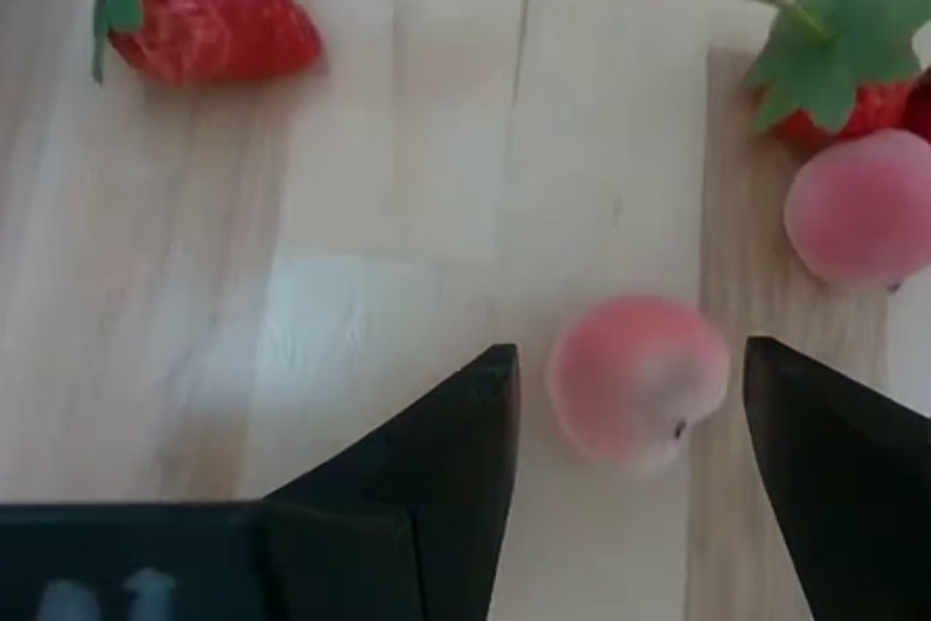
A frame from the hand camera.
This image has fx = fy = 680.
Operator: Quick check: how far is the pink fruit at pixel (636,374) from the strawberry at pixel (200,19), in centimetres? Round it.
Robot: 9 cm
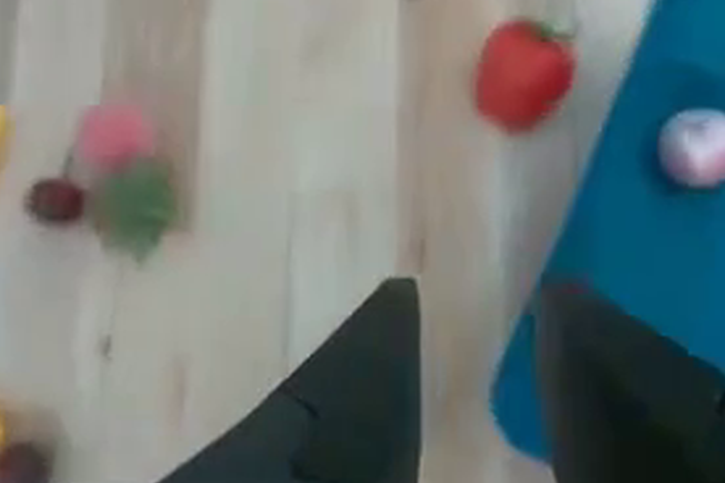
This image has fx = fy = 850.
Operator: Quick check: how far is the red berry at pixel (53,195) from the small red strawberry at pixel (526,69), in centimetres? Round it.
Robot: 20 cm
